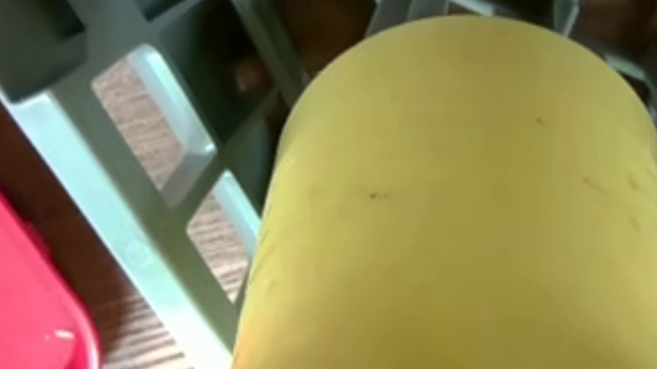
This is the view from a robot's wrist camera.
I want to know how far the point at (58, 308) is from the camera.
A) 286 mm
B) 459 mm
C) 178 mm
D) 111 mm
A) 286 mm

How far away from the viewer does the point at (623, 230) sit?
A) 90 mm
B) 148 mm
A) 90 mm

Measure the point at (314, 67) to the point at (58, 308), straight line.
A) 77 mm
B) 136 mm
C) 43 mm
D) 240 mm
B) 136 mm

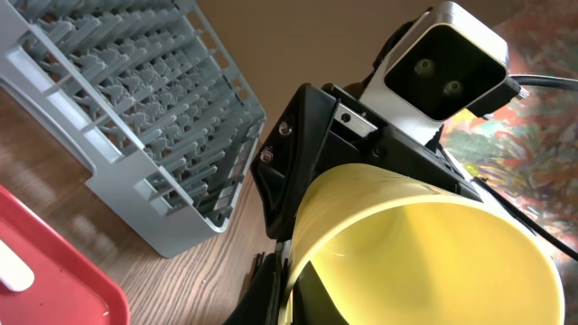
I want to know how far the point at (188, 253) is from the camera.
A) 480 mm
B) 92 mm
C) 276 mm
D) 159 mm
A) 480 mm

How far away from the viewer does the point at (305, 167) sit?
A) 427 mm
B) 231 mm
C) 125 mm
C) 125 mm

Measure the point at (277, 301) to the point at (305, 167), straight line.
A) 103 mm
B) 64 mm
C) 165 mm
B) 64 mm

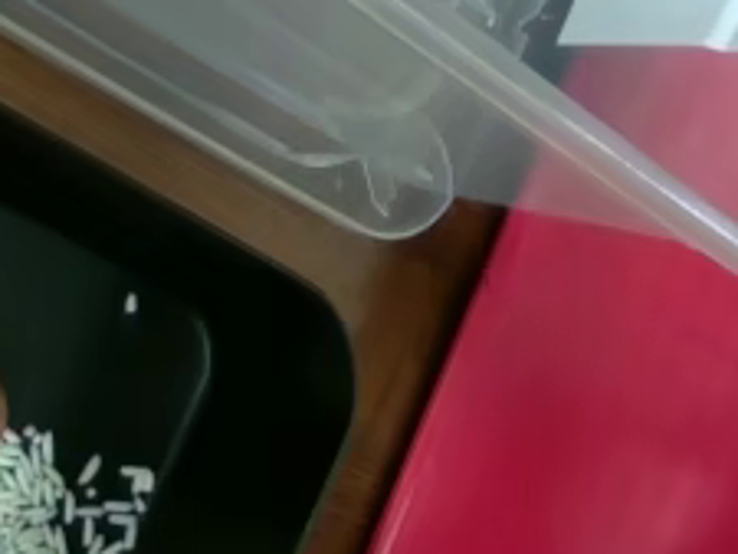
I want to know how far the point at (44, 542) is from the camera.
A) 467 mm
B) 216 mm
B) 216 mm

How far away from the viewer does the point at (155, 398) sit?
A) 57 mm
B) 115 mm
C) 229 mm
C) 229 mm

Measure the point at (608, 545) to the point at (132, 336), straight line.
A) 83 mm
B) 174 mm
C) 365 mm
B) 174 mm

